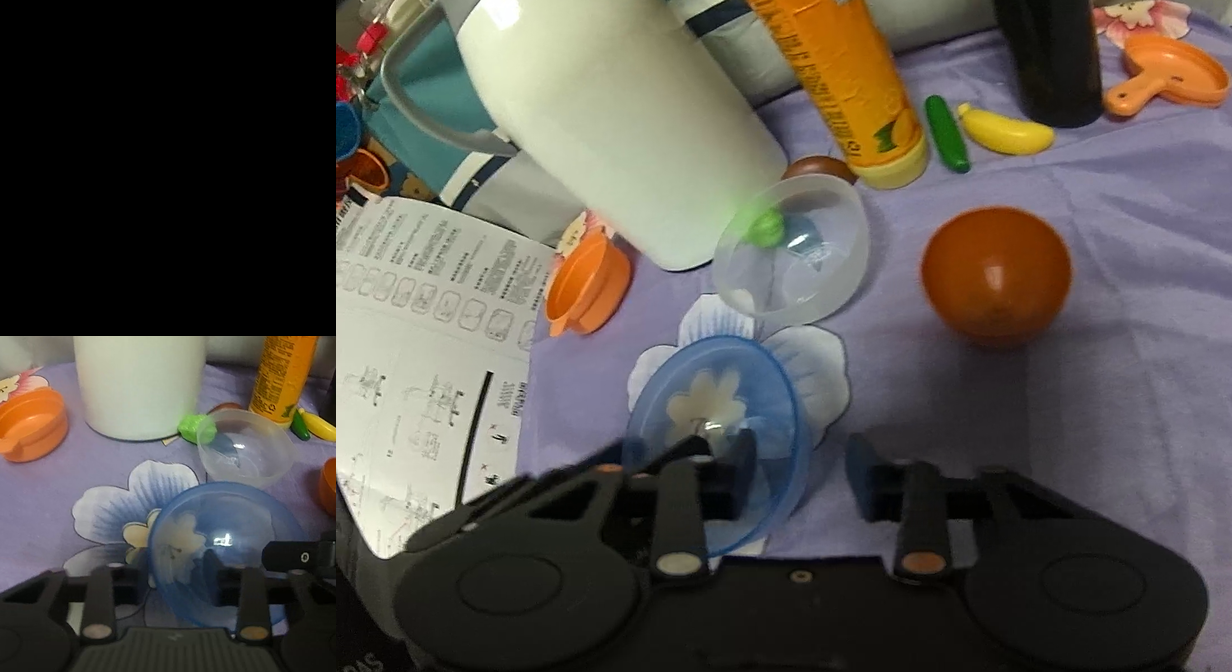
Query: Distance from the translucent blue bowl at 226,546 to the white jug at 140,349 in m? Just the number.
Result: 0.175
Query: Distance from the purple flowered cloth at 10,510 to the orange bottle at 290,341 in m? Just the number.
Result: 0.306
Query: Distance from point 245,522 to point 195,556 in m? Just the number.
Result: 0.040
